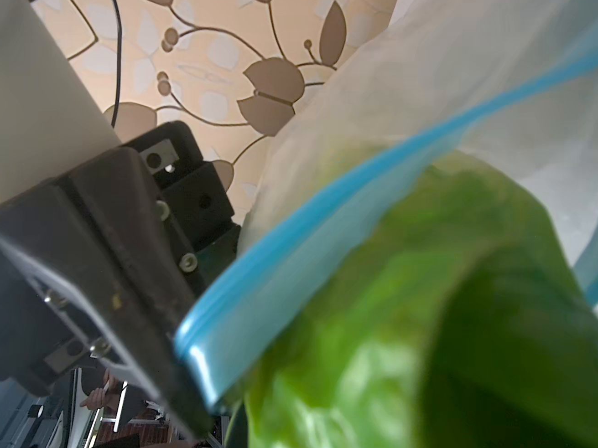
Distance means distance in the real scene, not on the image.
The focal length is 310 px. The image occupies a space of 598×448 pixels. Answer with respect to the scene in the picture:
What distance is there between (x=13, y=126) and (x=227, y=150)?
635 millimetres

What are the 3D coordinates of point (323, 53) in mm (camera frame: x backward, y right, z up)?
(-675, 49, 343)

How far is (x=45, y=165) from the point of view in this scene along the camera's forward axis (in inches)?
3.86

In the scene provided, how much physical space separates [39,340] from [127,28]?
65.3cm

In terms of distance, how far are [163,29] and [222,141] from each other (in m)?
0.23

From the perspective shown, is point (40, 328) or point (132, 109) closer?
point (40, 328)

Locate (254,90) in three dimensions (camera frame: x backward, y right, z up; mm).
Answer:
(-669, -100, 273)

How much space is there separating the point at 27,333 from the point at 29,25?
100 mm

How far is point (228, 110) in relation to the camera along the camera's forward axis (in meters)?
0.67

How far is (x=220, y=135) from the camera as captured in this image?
27.16 inches

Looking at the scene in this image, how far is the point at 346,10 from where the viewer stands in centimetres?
65.5

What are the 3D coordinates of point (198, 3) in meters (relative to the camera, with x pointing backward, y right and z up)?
(-0.581, -0.198, 0.400)

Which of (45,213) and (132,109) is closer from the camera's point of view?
(45,213)

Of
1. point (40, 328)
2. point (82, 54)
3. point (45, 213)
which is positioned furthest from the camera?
point (82, 54)

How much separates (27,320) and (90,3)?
66.8 centimetres

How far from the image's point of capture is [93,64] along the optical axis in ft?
1.87

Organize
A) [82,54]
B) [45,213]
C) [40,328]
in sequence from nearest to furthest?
[45,213] < [40,328] < [82,54]

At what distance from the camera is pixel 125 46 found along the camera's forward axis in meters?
0.58

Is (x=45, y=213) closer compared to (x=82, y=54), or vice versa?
(x=45, y=213)

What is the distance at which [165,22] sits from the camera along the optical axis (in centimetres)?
57.9

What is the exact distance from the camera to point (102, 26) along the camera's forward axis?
55.2 centimetres

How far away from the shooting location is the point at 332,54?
2.235ft

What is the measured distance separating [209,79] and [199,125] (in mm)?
92
